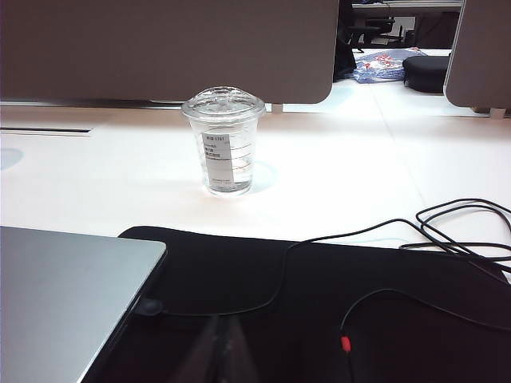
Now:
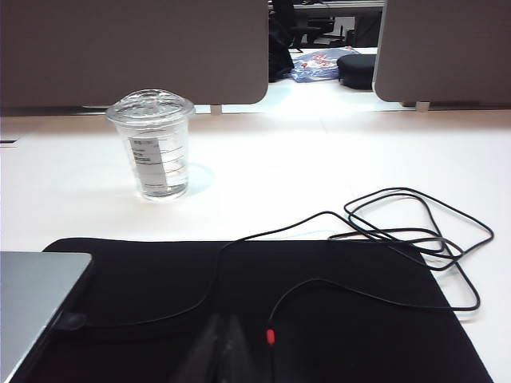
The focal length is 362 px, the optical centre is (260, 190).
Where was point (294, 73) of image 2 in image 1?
[356, 73]
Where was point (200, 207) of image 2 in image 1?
[264, 205]
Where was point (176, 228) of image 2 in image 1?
[241, 224]
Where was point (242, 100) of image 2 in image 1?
[305, 99]
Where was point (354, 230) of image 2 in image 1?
[428, 240]
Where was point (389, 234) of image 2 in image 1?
[467, 248]
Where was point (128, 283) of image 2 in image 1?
[198, 275]
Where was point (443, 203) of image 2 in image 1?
out of view
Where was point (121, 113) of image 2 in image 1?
[196, 109]
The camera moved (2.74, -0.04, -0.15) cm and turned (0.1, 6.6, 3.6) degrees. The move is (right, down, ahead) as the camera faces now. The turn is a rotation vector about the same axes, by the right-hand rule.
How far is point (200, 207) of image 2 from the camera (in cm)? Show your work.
Match in image 1: (264, 205)
Lens distortion: small
Without the rotation = (264, 205) rotated by (-0.1, -6.6, -3.6) degrees = (223, 207)
Disparity in x = 223 − 200 = 23 px
Pixels from centre = 223 − 260 = -37 px
Depth = (focal length × move right − pixels from centre × move ahead) / disparity = (362 × 2.74 − (-37) × (-0.15)) / 23 = (991.88 − 5.55) / 23 = 986.33 / 23 = 42.9 cm
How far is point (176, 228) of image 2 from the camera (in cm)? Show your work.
Match in image 1: (241, 224)
Lens distortion: small
Without the rotation = (241, 224) rotated by (-0.1, -6.6, -3.6) degrees = (201, 228)
Disparity in x = 201 − 176 = 25 px
Pixels from centre = 201 − 260 = -59 px
Depth = (focal length × move right − pixels from centre × move ahead) / disparity = (362 × 2.74 − (-59) × (-0.15)) / 25 = (991.88 − 8.85) / 25 = 983.03 / 25 = 39.3 cm
